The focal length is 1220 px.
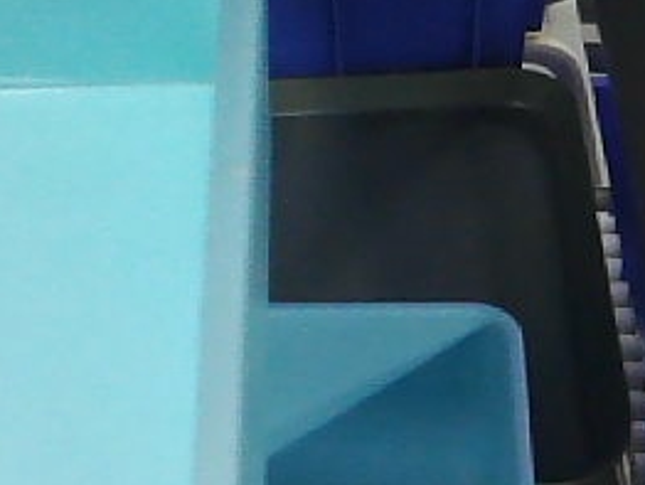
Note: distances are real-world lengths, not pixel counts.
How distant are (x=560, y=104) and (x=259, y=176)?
445 millimetres

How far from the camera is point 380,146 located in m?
0.59

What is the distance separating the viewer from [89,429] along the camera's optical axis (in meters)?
0.22

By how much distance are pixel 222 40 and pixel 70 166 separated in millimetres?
91

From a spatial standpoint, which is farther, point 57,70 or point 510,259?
point 510,259

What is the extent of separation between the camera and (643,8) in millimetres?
599

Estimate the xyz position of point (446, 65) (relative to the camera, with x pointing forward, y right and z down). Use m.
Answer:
(0.606, 0.060, -0.086)

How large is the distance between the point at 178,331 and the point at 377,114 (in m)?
0.38

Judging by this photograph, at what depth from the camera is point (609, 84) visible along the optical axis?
1.924ft

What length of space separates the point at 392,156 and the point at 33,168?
35.6cm

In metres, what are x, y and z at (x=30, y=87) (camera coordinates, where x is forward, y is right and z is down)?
(0.251, -0.061, -0.033)

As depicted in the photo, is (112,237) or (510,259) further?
(510,259)

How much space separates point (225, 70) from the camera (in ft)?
0.50

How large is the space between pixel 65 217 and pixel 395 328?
0.19 meters

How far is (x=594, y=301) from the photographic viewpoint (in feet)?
1.68

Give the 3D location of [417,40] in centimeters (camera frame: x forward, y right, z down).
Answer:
(59.7, 4.5, -9.7)

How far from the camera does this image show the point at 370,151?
23.04 inches

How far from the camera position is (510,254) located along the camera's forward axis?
0.53 metres

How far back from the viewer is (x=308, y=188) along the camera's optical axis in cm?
58.1

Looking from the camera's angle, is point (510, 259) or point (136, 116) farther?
point (510, 259)

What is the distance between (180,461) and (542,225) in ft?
1.12
